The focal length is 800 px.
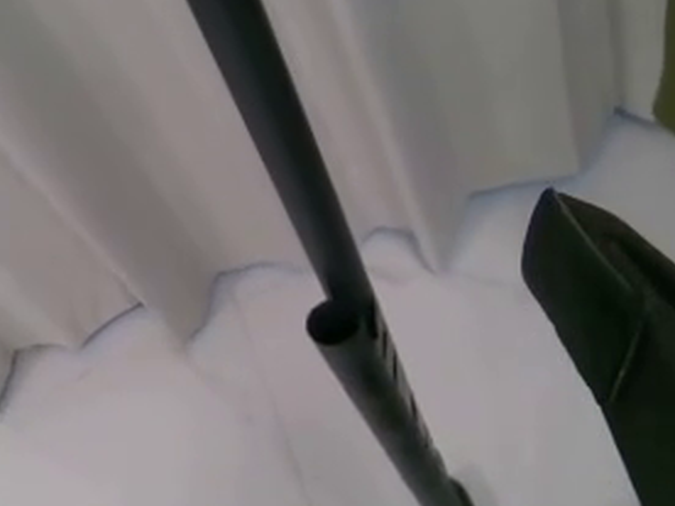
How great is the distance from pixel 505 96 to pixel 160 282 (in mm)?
559

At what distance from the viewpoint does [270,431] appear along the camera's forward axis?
3.907ft

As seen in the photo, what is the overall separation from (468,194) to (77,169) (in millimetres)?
615

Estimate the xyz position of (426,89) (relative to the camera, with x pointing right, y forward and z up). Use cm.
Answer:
(10.9, 108.8, 21.6)

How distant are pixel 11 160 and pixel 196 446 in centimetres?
53.0

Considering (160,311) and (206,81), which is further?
(160,311)

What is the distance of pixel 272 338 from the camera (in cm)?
128.4

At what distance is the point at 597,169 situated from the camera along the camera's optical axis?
1.314 metres

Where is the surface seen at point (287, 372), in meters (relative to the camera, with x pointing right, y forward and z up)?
(-0.083, 1.242, -0.186)

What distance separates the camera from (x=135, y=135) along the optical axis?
3.429 feet

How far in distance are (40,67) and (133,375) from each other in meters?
0.592

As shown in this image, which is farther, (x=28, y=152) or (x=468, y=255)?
(x=468, y=255)

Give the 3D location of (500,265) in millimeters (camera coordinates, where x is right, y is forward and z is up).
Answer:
(229, 1255, -18)

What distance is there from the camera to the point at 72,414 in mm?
1287

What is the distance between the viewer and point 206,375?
1272 millimetres

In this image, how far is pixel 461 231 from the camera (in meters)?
1.308

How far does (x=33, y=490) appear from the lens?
1221 millimetres

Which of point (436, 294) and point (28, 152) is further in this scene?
point (436, 294)

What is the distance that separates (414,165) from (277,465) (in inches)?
18.51

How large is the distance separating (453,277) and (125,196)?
51.0 centimetres

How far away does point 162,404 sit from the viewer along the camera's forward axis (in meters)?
1.261
